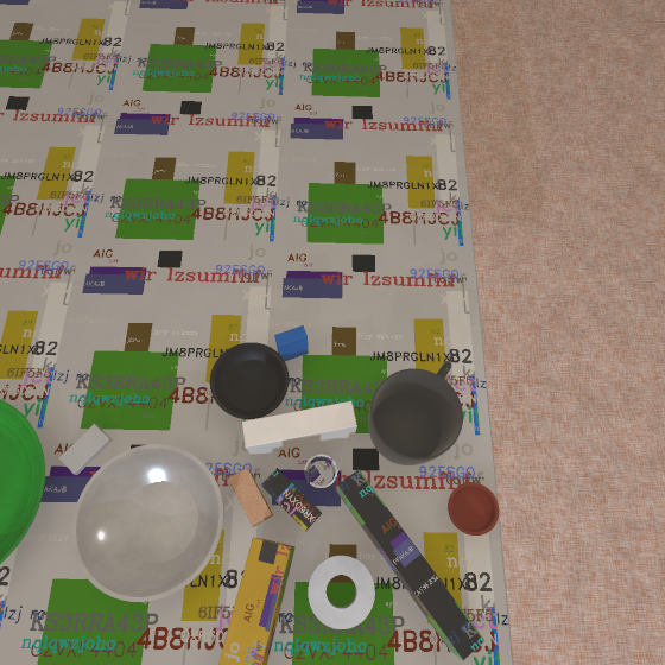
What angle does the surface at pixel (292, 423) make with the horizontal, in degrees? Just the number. 0
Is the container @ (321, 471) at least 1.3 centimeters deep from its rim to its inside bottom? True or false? true
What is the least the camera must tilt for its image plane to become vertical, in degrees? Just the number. 69
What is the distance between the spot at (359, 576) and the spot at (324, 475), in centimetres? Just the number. 11.2
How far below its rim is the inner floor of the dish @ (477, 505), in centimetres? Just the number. 0.9
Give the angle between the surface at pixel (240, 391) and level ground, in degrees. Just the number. 0
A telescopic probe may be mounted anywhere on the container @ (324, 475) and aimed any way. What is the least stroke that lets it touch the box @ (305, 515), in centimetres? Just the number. 1.4
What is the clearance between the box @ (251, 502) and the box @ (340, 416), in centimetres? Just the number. 1.5
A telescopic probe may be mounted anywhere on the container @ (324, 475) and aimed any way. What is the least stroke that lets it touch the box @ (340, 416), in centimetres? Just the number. 1.6
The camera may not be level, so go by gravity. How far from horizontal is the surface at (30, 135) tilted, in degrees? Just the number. 0
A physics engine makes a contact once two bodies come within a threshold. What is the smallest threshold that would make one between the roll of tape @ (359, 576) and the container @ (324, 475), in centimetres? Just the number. 7.1
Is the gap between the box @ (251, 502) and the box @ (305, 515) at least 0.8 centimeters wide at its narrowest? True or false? false
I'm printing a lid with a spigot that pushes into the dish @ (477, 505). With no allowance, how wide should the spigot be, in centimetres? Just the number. 4.9
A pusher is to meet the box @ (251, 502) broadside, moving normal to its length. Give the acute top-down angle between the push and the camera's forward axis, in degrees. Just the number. 59
